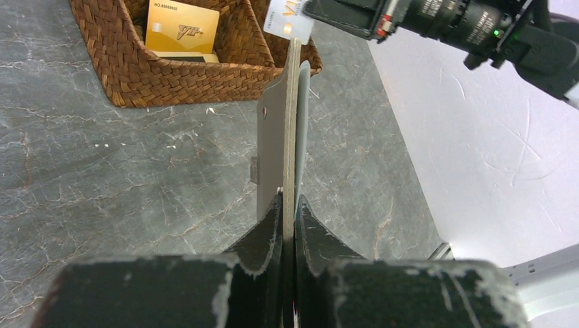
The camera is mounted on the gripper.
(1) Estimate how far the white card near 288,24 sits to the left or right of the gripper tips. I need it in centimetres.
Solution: 0.3 centimeters left
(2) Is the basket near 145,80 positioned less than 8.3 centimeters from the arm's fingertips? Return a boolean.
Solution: False
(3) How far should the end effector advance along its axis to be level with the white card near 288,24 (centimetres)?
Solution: 25.8 centimeters
